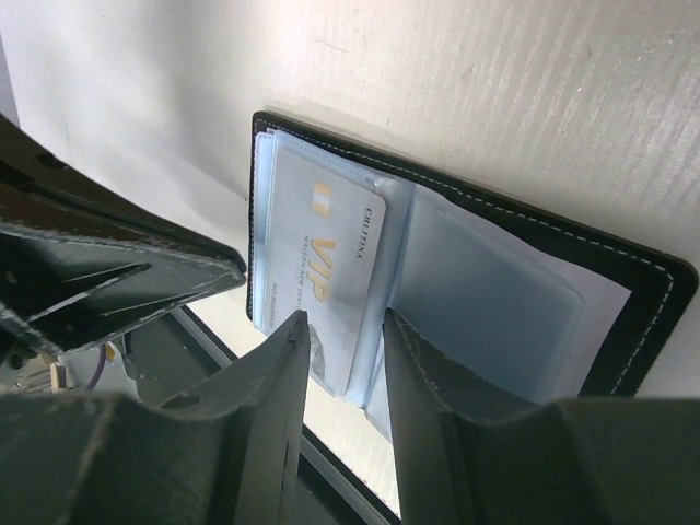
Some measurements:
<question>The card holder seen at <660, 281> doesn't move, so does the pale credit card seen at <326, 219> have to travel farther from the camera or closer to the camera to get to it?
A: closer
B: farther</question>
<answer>A: closer</answer>
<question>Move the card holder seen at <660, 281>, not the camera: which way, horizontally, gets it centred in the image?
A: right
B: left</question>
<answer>B: left</answer>
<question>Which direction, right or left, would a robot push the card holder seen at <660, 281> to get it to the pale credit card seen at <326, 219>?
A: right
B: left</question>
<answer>B: left</answer>
